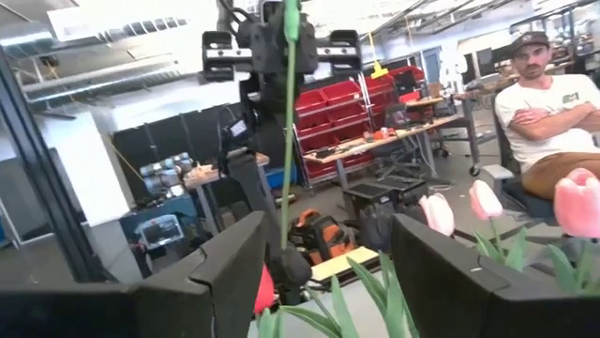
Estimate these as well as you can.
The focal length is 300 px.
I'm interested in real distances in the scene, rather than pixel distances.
Measured point to point, the spot at (158, 187) and the spot at (182, 309) are 2.72 m apart.
From the viewpoint of this photo, the spot at (73, 107) is 4.39 m away.
From where the picture was taken, the spot at (158, 187) is about 2.50 m away.
Given the spot at (488, 57) and the spot at (523, 160), the farther one from the lens is the spot at (488, 57).
The estimated depth of the spot at (314, 66) from the camera is 0.33 m.
Looking through the camera, the spot at (182, 309) is about 0.05 m away.
The spot at (359, 141) appears at a camera distance of 3.44 m.
Between the spot at (488, 57) and the spot at (314, 66), the distance is 5.26 m.
